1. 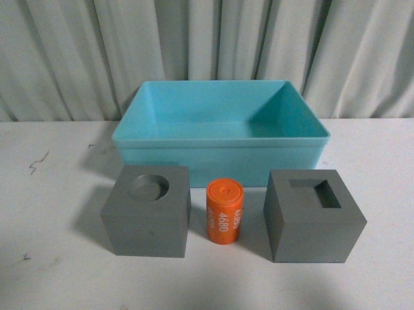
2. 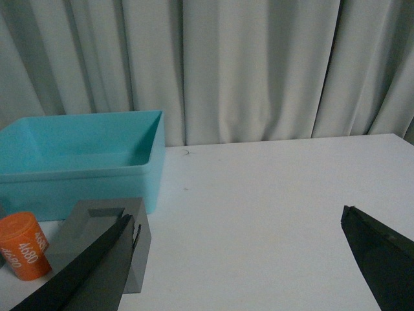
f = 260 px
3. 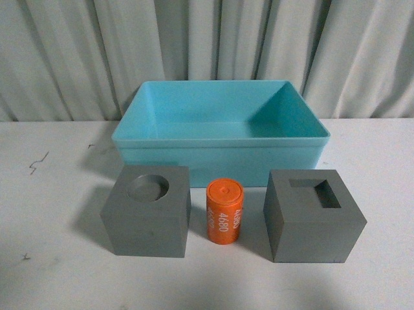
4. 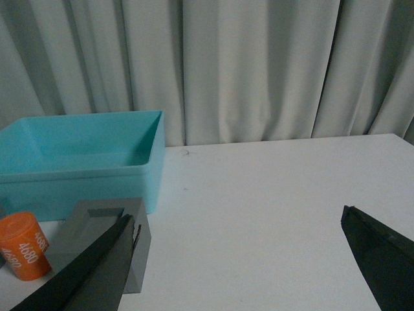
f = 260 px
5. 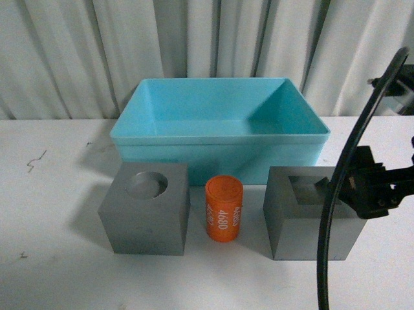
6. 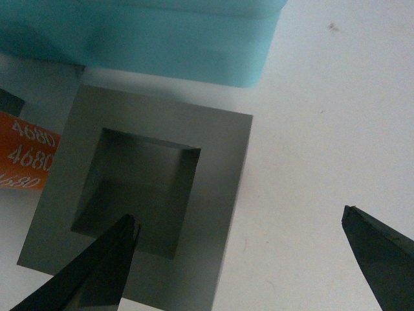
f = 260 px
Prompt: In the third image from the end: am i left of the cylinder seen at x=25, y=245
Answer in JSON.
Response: {"result": false}

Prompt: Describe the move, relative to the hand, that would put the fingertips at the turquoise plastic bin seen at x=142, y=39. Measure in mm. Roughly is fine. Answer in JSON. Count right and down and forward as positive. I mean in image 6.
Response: {"right_mm": -48, "down_mm": -54, "forward_mm": 96}

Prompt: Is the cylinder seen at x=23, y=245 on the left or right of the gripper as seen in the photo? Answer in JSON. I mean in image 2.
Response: {"result": "left"}

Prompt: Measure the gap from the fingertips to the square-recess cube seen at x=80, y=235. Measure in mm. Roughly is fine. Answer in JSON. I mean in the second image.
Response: {"result_mm": 267}

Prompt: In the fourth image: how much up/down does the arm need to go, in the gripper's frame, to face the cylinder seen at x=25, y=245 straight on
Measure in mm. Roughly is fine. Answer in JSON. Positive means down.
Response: {"down_mm": 175}

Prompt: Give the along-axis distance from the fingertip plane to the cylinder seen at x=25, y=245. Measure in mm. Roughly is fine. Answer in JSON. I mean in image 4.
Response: {"result_mm": 138}

